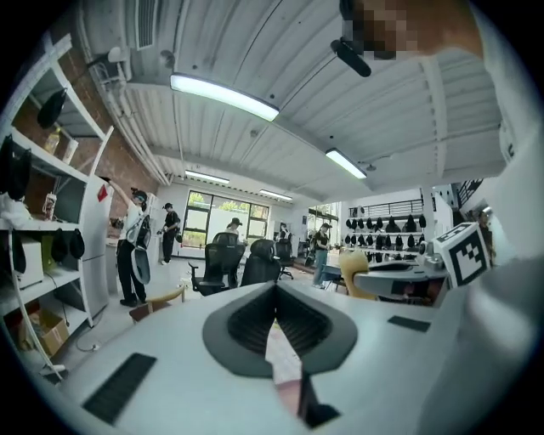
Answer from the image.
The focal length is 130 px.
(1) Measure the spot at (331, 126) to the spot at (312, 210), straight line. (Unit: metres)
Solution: The distance from the spot at (331, 126) to the spot at (312, 210) is 3.68 m.
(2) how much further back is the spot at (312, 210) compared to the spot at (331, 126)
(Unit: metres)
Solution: The additional distance from the camera to the spot at (312, 210), beyond the spot at (331, 126), is 3.44 m.
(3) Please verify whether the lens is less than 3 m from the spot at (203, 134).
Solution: Yep
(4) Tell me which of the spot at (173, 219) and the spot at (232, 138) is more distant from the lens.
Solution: Checking the spot at (173, 219) against the spot at (232, 138), the farther from the camera turns out to be the spot at (173, 219).
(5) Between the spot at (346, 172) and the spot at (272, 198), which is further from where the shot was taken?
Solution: Of the pair the spot at (272, 198) and the spot at (346, 172), the one farther out is the spot at (272, 198).
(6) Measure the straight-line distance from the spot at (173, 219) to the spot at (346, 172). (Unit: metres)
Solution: Going straight from the spot at (173, 219) to the spot at (346, 172) covers 4.80 m.
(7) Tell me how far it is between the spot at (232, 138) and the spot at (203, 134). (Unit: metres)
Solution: Taking depth into account, the spot at (232, 138) and the spot at (203, 134) are 0.58 m apart.
